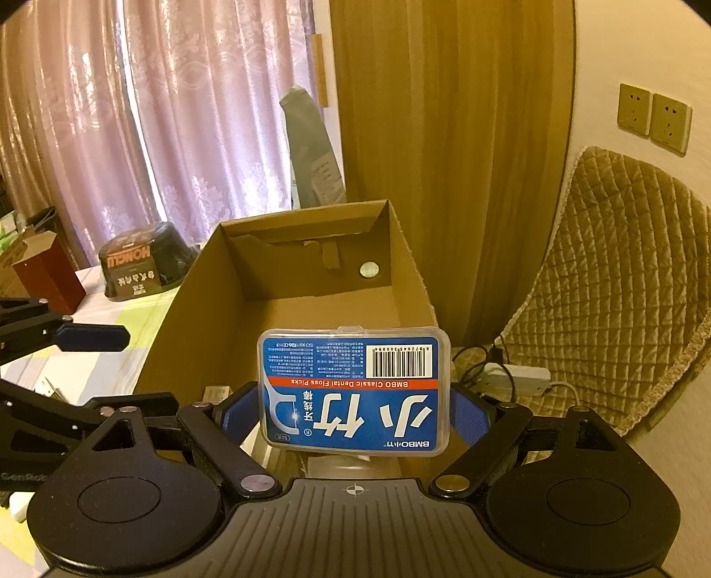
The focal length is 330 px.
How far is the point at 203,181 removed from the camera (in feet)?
4.225

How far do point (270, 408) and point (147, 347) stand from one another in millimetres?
379

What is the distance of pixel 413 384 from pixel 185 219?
1578 mm

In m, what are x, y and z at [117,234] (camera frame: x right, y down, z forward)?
(-1.178, -0.365, 1.319)

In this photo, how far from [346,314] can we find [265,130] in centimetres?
112.2

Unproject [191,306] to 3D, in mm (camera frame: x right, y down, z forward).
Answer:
(-155, -2, 291)

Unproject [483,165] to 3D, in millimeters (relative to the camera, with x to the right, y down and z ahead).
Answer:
(257, -283, 584)

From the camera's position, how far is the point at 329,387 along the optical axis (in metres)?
0.119

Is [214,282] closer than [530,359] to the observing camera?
Yes

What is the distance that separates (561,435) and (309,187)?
1.274 feet

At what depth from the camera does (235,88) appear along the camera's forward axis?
1.057m

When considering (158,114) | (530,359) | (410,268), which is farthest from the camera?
(158,114)

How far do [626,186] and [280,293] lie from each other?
581mm

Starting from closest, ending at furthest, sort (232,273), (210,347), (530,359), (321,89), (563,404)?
(210,347)
(232,273)
(563,404)
(530,359)
(321,89)

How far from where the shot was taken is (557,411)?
0.587 meters

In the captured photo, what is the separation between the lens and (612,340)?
0.440 m

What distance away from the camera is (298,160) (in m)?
0.360

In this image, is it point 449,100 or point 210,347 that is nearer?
point 210,347

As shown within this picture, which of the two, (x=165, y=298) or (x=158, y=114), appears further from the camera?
(x=158, y=114)

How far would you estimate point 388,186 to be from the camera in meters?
0.596

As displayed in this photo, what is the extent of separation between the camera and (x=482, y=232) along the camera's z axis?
0.686 m

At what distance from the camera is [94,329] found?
15.9cm

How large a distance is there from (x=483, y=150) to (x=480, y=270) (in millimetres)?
296
